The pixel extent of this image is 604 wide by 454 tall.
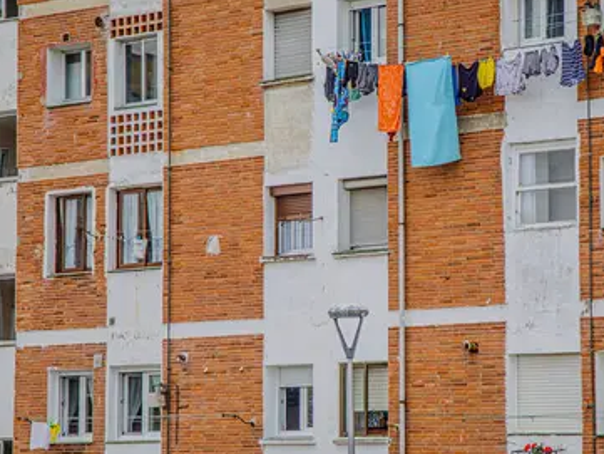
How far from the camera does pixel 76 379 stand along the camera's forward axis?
37695 millimetres

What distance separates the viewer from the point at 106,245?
3709 centimetres

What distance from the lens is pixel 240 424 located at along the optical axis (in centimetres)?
3476

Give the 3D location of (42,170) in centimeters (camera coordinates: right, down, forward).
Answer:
(-520, -114, 3830)

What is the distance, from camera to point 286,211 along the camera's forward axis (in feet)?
115

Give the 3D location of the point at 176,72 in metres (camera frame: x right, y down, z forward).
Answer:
(-2.39, -2.94, 36.37)

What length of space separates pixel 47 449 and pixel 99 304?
122 inches

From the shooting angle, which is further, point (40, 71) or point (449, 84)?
point (40, 71)

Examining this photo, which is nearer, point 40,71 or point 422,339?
point 422,339

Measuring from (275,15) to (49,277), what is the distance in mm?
7114

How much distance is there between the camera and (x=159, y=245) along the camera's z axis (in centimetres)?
3652

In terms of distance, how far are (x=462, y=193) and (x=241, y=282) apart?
16.4 ft

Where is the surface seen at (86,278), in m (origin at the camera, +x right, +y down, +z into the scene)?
(-4.23, 1.02, 37.38)

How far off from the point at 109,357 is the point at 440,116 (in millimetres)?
8769

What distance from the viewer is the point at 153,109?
36696 millimetres

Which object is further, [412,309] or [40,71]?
[40,71]

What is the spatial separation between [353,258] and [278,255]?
181cm

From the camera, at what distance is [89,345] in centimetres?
3712

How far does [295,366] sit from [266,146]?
4.08 m

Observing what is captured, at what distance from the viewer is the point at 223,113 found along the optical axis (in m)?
35.6

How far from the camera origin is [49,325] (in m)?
37.8
